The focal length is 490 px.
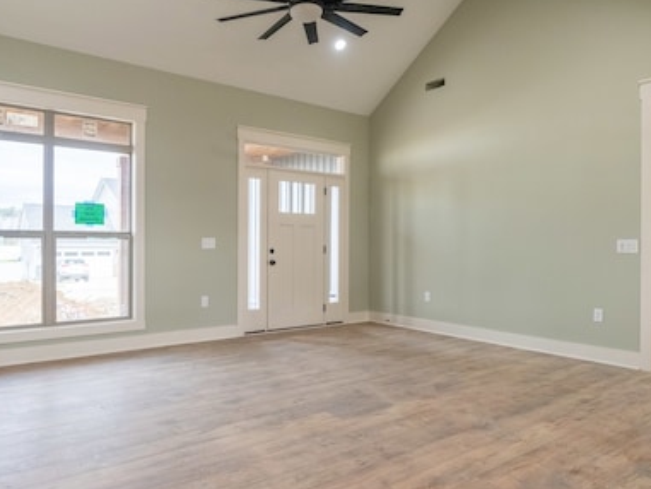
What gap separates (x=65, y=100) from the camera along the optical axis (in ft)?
15.7

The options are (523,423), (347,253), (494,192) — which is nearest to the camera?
(523,423)

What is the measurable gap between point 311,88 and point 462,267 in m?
3.02

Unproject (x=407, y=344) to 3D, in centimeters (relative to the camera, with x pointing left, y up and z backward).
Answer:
(-92, -114, -561)

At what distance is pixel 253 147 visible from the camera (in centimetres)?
649

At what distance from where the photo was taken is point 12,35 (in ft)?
14.6

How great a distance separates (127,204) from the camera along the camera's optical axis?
17.2 feet

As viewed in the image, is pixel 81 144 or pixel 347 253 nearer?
pixel 81 144

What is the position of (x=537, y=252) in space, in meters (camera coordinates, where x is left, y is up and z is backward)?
(-2.27, -0.08, -5.36)

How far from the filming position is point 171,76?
546 centimetres

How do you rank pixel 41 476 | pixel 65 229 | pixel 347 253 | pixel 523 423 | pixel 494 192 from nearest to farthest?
pixel 41 476 → pixel 523 423 → pixel 65 229 → pixel 494 192 → pixel 347 253

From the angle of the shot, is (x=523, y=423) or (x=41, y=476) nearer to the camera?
(x=41, y=476)

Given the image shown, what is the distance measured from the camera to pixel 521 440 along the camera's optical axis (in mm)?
2881

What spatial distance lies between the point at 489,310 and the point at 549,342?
0.75 meters

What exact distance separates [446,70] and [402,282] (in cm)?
284

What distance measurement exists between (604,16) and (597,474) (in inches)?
170

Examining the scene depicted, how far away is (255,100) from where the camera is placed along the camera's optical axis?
6177 mm

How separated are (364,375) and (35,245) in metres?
3.39

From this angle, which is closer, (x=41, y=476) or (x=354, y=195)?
(x=41, y=476)

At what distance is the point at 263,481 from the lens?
2330 mm

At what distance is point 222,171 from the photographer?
586 cm

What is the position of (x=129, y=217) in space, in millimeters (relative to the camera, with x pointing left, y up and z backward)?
(2136, 287, -5227)

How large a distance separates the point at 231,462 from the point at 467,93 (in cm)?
513
